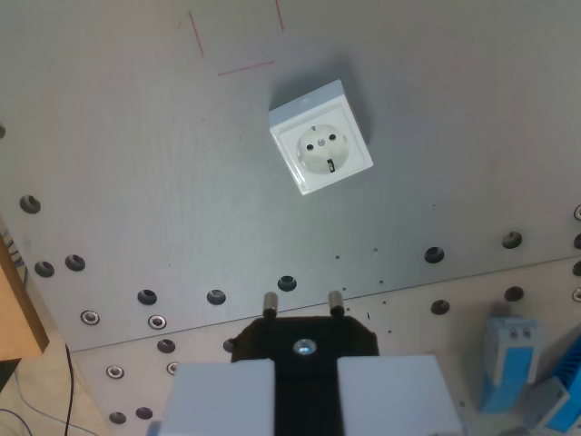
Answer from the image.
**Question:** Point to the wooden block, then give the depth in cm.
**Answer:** (x=17, y=300), 54.1 centimeters

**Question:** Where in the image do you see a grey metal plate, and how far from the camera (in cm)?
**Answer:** (x=136, y=163), 47.1 centimeters

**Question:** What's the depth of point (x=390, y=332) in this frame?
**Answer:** I'd say 54.8 centimeters.

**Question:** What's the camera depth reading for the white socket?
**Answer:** The depth is 42.3 centimeters.

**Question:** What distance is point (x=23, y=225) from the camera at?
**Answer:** Roughly 50.2 centimeters from the viewpoint.

